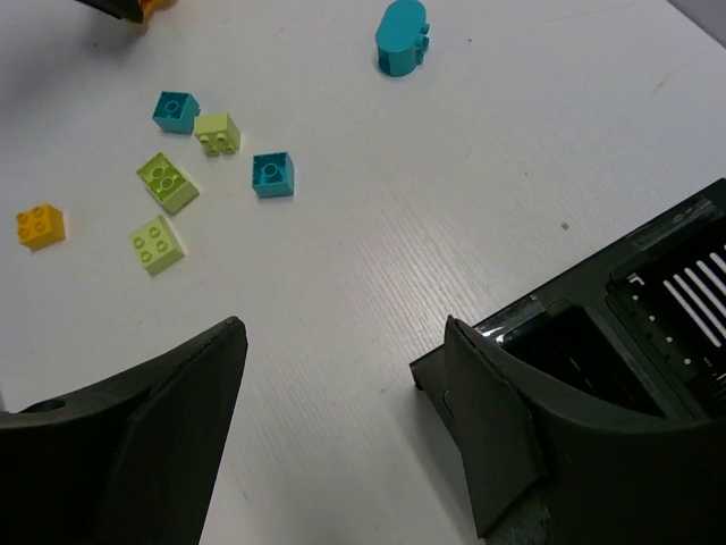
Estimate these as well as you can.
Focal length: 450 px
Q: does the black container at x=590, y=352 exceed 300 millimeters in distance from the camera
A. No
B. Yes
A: A.
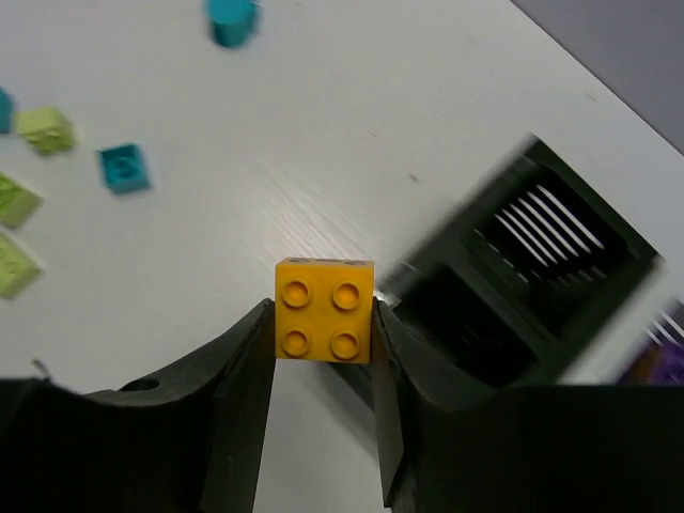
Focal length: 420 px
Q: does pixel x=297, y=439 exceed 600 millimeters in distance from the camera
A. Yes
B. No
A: B.
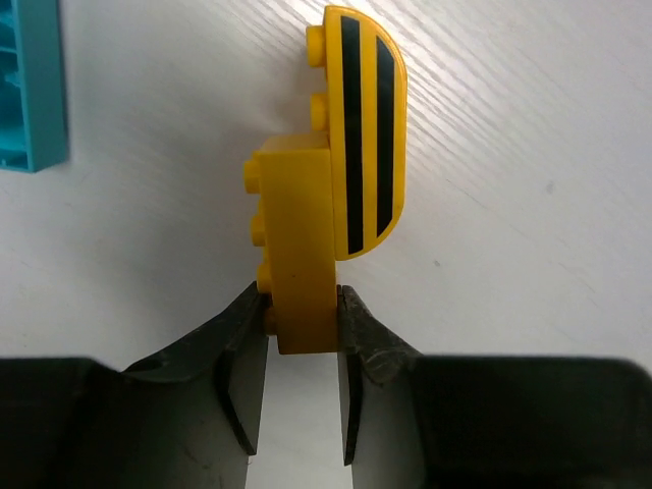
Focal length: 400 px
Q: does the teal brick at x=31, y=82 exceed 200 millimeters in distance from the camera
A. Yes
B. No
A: B.
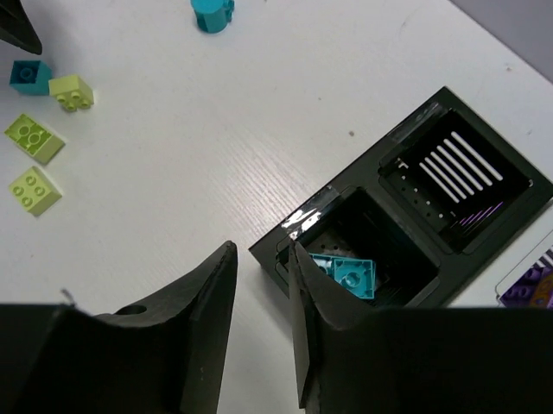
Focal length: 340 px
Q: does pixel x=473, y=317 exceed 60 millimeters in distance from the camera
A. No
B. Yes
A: A.
